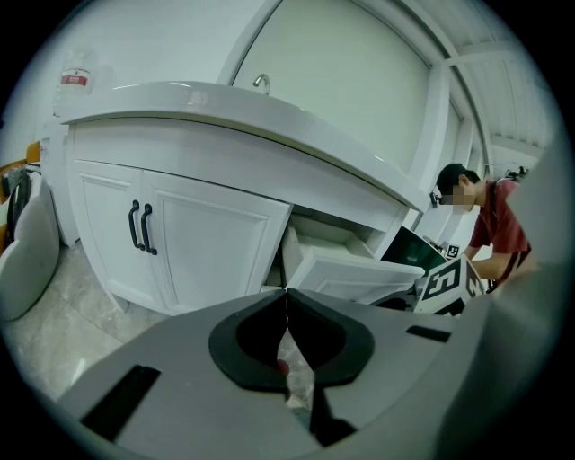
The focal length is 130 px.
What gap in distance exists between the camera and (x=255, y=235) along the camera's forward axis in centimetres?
27.8

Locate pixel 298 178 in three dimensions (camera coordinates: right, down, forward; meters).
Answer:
(0.022, -0.089, 0.235)

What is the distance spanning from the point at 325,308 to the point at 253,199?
8.38 inches

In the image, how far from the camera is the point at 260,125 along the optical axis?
15.6 cm

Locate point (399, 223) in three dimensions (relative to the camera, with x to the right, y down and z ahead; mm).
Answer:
(328, -13, 326)

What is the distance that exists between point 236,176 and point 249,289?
0.288 metres

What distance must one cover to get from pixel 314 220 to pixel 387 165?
0.230m

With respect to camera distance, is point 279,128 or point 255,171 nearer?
point 279,128

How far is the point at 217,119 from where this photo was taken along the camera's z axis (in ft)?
0.476

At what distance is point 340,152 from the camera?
0.619 ft

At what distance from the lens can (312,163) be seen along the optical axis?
0.740 ft

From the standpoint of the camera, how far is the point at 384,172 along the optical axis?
0.707ft

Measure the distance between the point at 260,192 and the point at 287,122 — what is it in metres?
0.123

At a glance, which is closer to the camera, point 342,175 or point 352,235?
point 342,175

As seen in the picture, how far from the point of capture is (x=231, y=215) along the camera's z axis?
0.816 feet

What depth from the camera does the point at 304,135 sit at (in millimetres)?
170

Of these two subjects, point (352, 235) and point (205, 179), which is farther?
point (352, 235)
